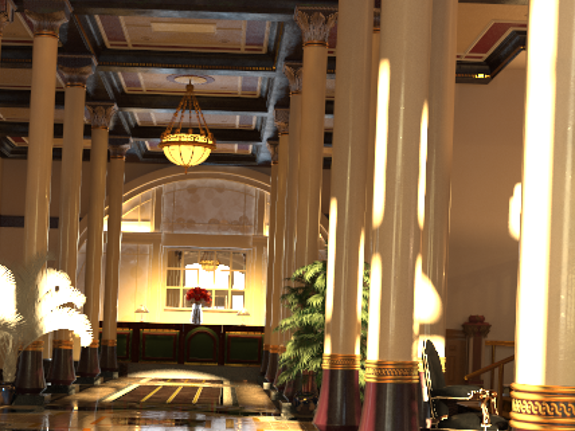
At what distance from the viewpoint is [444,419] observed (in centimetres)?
964

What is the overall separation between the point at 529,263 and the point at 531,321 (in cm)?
19

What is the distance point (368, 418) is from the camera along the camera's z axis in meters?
7.80

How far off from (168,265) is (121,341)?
378cm

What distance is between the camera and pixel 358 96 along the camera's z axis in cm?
1147

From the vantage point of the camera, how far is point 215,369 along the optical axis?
28943mm

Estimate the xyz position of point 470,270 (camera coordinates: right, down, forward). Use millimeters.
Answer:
(3514, 1061, 22215)

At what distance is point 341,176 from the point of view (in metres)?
11.4

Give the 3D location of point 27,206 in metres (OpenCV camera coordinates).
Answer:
(-3.74, -0.13, 16.84)

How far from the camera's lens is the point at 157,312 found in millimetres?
32816

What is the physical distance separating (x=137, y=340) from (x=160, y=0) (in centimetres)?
1391

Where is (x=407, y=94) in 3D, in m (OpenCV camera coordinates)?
(0.81, -0.81, 7.99)

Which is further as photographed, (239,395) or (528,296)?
(239,395)

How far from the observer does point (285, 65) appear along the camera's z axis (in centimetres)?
2056

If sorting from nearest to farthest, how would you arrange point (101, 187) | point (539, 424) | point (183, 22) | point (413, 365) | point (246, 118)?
point (539, 424) < point (413, 365) < point (183, 22) < point (101, 187) < point (246, 118)

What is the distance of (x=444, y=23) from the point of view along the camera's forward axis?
1158 centimetres

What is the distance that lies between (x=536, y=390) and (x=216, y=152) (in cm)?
2899

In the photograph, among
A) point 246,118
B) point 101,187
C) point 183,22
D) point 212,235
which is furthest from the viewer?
point 212,235

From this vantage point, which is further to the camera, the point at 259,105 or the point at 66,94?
the point at 259,105

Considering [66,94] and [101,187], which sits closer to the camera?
[66,94]

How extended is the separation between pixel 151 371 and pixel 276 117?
26.0 feet

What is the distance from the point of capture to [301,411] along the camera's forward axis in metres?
16.0

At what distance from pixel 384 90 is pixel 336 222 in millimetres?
3445
